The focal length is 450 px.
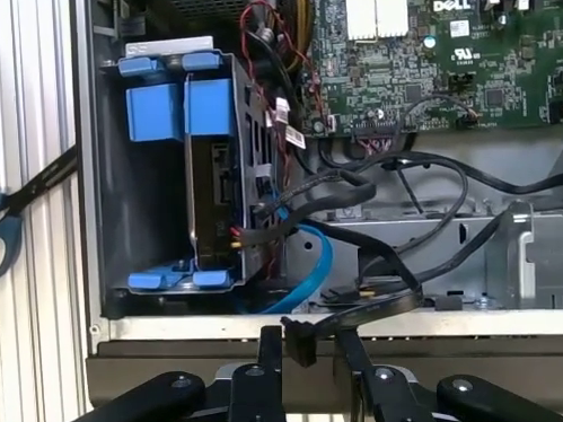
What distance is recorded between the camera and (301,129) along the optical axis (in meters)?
0.32

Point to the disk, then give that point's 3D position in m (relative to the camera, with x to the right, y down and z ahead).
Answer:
[216, 193], at (-0.032, -0.009, 0.219)

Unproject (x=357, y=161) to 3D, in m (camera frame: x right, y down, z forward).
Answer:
(0.056, -0.036, 0.331)

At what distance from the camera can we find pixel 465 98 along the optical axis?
0.34 m

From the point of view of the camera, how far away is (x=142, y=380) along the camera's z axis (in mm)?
202

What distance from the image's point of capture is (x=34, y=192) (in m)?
0.38

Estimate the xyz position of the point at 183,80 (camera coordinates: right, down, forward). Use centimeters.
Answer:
(-5.0, -6.7, 22.7)

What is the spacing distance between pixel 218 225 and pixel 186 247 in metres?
0.12

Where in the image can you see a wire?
(299, 343)

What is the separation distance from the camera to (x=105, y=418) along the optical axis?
0.278 ft

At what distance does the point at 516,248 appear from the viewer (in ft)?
0.66

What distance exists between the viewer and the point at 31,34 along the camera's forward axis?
0.39 metres

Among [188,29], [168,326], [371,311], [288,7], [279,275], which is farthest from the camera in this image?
[188,29]

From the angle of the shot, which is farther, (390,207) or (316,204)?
(390,207)

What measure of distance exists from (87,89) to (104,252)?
0.08 metres

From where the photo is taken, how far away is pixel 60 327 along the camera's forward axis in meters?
0.38

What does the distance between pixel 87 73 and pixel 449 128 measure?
9.93 inches

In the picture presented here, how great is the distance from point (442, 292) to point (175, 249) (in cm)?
17.5

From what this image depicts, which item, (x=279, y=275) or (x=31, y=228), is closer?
(x=279, y=275)
